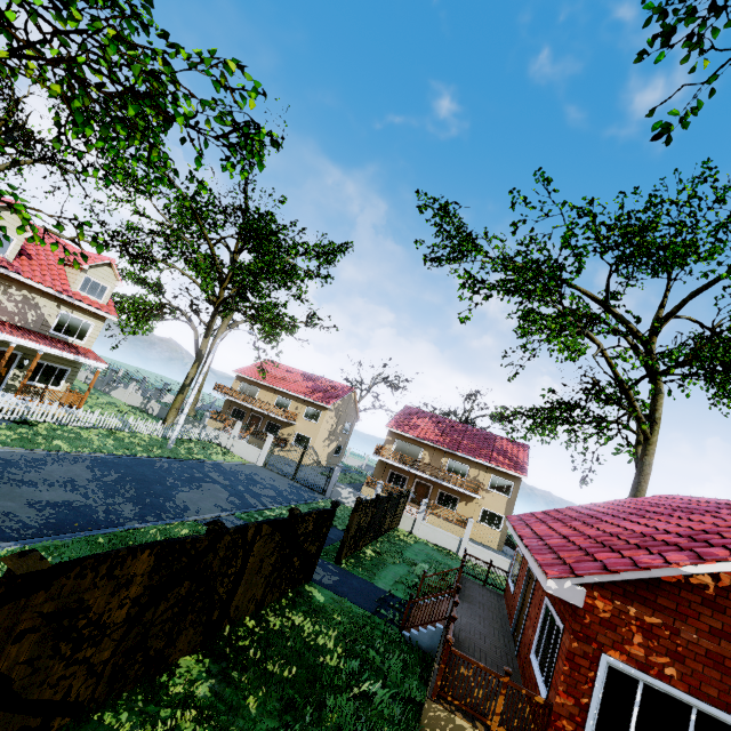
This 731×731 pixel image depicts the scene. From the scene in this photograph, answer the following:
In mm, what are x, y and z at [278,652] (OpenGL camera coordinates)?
(-1853, -6091, -7750)

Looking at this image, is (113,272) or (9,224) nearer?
(9,224)

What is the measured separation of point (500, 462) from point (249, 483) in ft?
73.9

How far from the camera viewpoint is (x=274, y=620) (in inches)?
352

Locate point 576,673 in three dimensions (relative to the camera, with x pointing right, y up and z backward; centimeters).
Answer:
(371, -542, -644)

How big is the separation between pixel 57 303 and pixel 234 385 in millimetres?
24421

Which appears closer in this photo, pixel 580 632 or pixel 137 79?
pixel 137 79

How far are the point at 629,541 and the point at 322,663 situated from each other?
7162 millimetres

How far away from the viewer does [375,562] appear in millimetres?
15898

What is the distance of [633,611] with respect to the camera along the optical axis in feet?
21.2

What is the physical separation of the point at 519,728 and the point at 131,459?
61.2ft

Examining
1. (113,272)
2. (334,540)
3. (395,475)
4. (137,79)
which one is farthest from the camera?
(395,475)

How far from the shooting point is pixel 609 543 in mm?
8055

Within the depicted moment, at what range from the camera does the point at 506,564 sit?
22.5m

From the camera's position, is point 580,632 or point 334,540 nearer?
point 580,632

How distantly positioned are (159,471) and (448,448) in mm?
24580

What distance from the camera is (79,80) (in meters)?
3.31

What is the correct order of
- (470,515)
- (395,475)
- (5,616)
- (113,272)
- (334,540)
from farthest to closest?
1. (395,475)
2. (470,515)
3. (113,272)
4. (334,540)
5. (5,616)

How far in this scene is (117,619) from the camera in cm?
515

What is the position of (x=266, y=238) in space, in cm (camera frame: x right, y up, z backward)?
(-743, 958, -2750)

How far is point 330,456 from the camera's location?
4419 centimetres

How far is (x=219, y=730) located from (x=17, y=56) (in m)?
8.68

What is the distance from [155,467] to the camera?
18.4 metres
